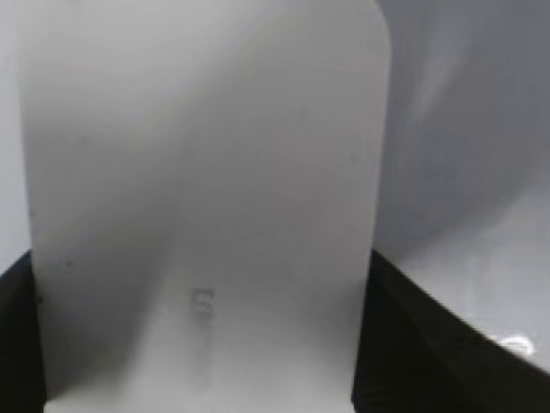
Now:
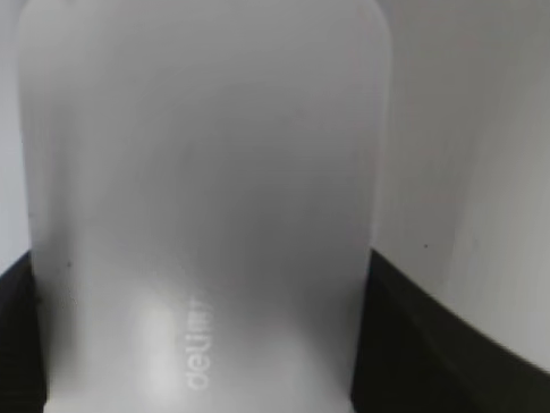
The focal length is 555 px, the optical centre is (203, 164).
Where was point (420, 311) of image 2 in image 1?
on the gripper
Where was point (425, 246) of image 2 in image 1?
out of view
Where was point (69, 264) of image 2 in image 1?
moved
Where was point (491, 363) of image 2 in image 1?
on the gripper
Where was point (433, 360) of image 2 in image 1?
on the gripper
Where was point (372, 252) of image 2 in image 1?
on the gripper
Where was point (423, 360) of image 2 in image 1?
on the gripper
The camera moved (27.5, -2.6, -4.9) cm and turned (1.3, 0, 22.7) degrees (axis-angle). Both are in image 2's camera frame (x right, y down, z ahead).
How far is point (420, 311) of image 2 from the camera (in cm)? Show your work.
Match in image 1: it moves with the camera, so can't triangulate
Estimated depth ≈ 8.8 cm
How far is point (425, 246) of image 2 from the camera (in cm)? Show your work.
Match in image 1: out of view, so can't triangulate
Estimated depth ≈ 15.5 cm
